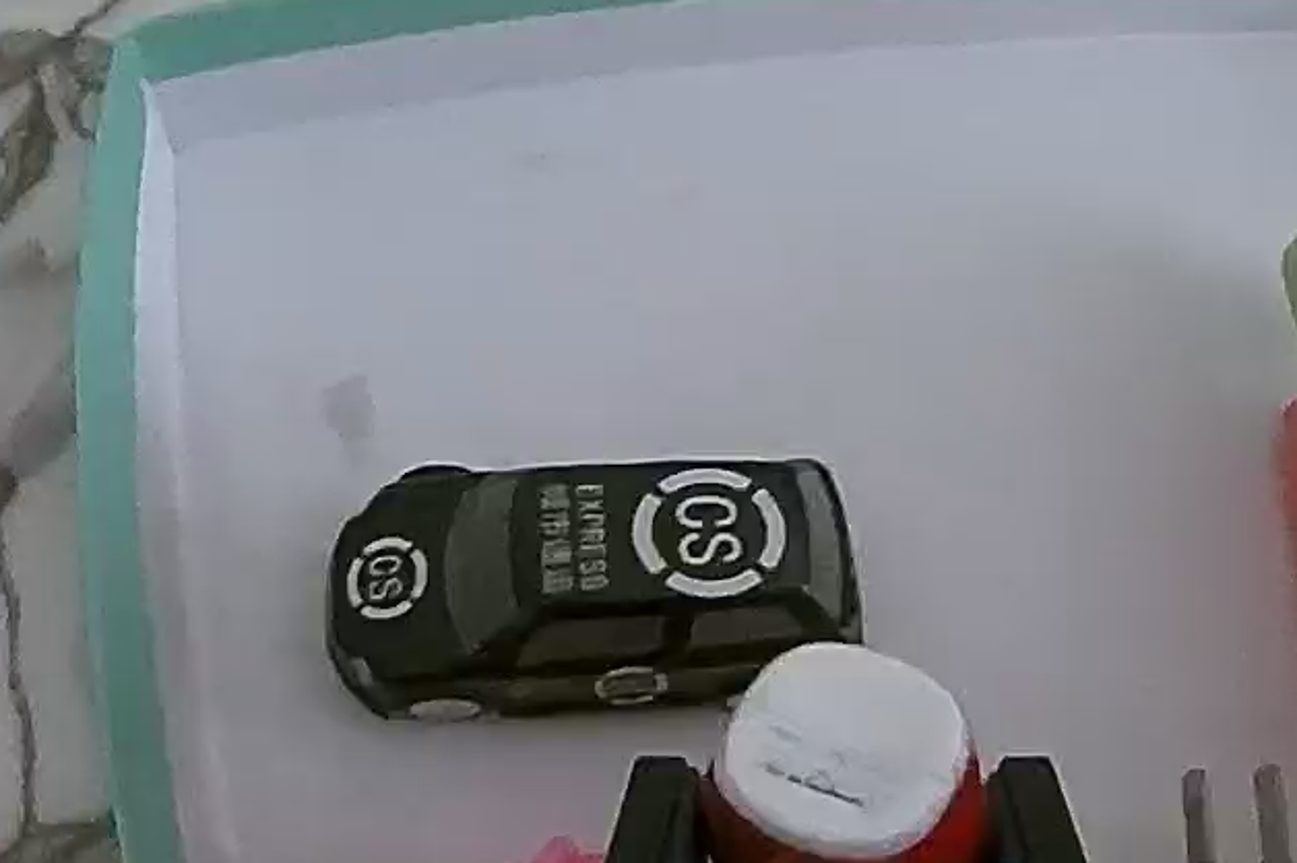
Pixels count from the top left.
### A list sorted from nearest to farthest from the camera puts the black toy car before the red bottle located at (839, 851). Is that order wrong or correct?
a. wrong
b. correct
a

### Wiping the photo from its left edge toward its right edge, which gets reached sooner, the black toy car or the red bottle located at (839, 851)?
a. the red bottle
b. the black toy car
b

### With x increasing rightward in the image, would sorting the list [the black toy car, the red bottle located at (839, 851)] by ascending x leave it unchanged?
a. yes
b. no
a

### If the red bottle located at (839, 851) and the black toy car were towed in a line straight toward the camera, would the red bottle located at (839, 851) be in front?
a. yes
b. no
a

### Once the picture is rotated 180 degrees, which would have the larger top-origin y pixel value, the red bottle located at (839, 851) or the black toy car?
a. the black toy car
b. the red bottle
a

